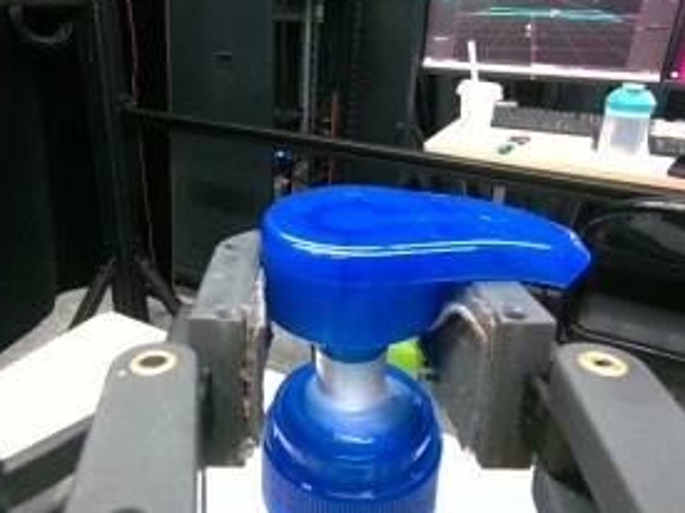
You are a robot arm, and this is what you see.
Of the desk at (571, 150) and point (183, 143), the one farther from the camera is point (183, 143).
Of point (666, 46) and the ribbed blue collar at (347, 466), the one farther from the camera is point (666, 46).
Of point (21, 397) and point (46, 158), the one farther from the camera is point (46, 158).
Of point (616, 83) and point (394, 270), the one farther from the camera is point (616, 83).
The camera depth at point (454, 150) is 1.2m.
